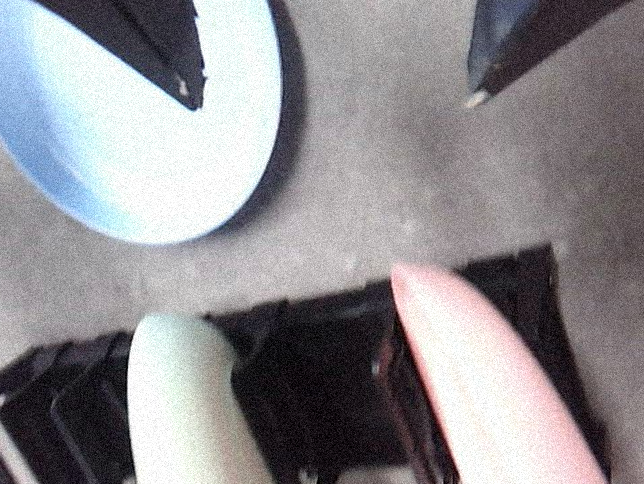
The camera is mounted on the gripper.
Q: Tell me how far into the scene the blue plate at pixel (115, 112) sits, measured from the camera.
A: Roughly 37.2 cm from the viewpoint.
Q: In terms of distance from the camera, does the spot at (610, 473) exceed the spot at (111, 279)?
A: no
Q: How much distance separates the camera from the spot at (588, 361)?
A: Estimated at 31.7 cm.
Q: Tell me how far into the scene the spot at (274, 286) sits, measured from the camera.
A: It's 37.9 cm away.
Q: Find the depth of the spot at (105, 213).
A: 38.3 cm from the camera.
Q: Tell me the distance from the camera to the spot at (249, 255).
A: Around 37.7 cm.
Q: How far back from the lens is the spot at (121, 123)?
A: Approximately 37.3 cm.
